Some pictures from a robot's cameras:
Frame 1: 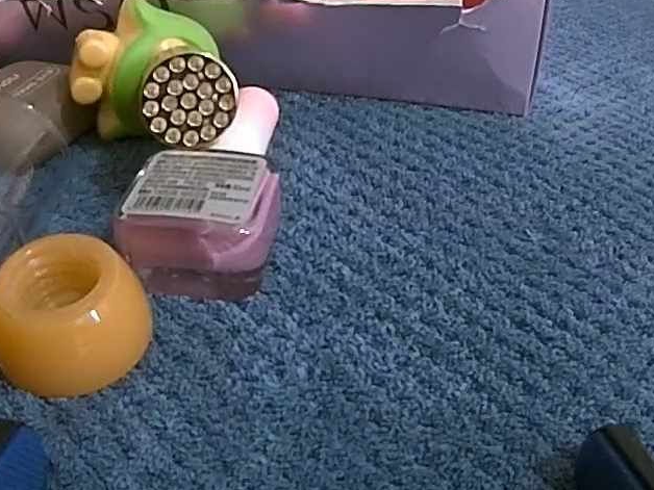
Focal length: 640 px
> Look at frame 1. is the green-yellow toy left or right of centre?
left
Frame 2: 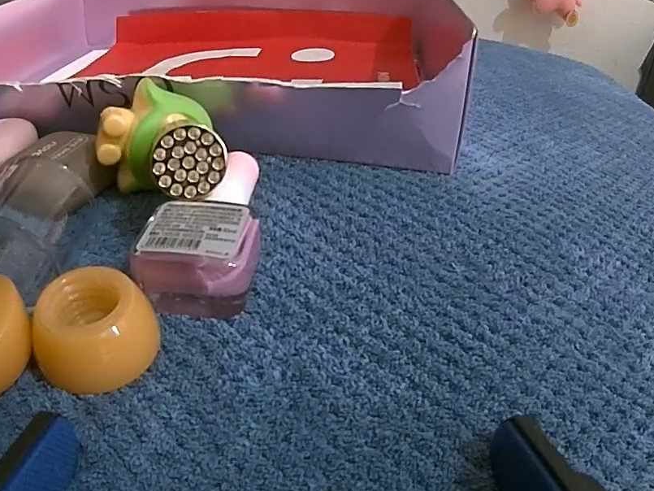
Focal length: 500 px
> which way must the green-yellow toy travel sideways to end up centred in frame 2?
right
